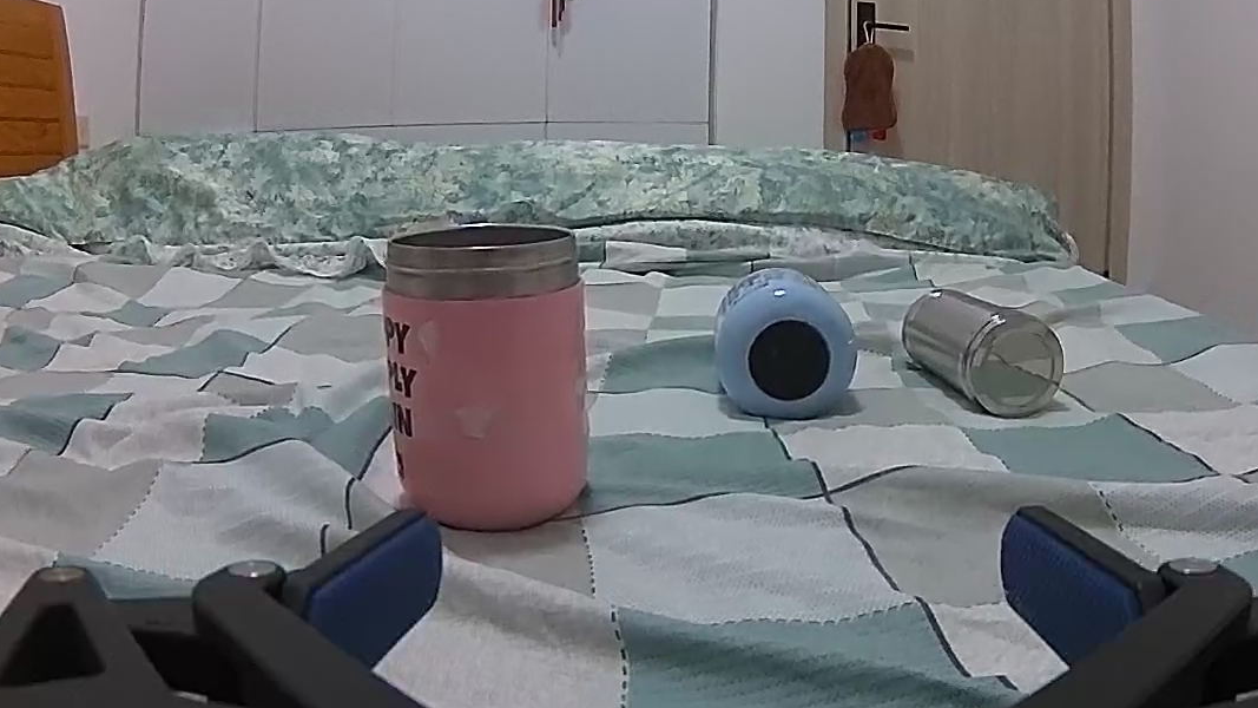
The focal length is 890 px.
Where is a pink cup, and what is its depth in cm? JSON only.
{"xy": [489, 379], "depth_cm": 31.4}
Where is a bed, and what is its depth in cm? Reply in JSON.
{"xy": [729, 644], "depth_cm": 21.8}
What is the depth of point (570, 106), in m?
2.233
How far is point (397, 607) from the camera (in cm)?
12.2
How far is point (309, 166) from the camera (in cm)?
122.8
